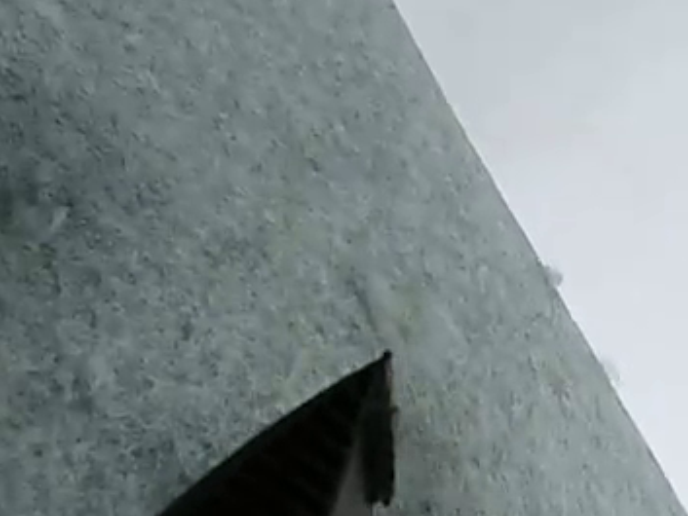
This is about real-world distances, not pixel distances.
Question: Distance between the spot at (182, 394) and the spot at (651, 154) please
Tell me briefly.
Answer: 28.2 cm

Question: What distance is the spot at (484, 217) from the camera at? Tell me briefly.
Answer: It's about 42.9 cm away.

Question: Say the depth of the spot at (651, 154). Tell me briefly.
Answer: I'd say 42.1 cm.

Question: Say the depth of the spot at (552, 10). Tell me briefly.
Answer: The depth is 42.6 cm.

